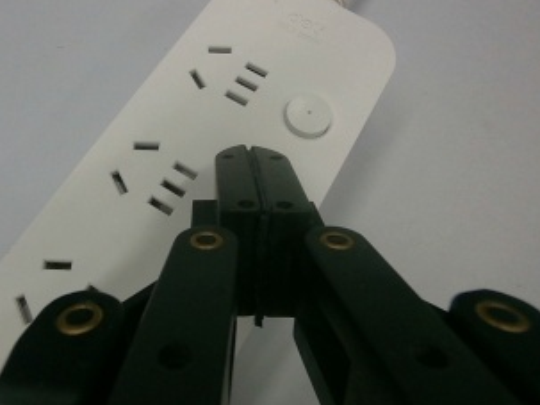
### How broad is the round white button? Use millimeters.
~14 mm

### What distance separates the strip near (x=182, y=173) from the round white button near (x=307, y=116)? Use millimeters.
~43 mm

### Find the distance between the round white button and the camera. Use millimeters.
~122 mm

